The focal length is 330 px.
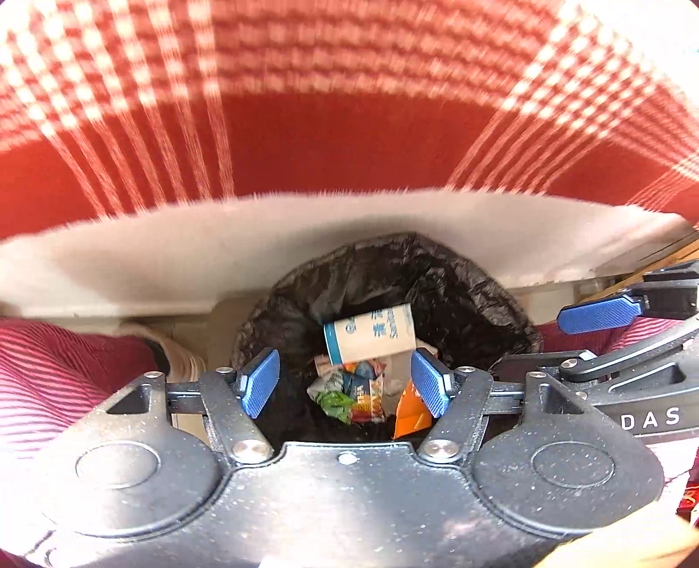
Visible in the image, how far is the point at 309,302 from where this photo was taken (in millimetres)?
333

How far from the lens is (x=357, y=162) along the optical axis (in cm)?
15.8

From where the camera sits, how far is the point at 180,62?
0.084 meters

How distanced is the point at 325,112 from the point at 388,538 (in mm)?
137

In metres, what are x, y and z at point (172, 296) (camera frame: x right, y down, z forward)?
(-0.293, 0.037, 0.492)

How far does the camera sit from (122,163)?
121mm

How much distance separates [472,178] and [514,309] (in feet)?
0.577

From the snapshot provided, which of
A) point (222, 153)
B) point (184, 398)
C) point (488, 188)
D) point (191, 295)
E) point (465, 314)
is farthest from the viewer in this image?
point (191, 295)

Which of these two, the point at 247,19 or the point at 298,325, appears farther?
the point at 298,325

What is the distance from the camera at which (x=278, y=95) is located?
4.35 inches

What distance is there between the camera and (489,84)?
0.366 feet

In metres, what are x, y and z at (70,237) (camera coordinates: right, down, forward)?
(-0.313, -0.043, 0.266)

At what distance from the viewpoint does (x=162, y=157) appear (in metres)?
0.127

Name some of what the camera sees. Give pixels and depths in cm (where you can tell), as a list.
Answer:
- black bag (459, 284): 31.1 cm
- crumpled colourful wrapper (350, 391)
- orange snack box (411, 415)

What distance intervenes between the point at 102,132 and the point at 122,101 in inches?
0.81

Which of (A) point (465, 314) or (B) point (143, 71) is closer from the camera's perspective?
(B) point (143, 71)

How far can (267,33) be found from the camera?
0.272ft

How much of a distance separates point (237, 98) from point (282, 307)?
0.224 m
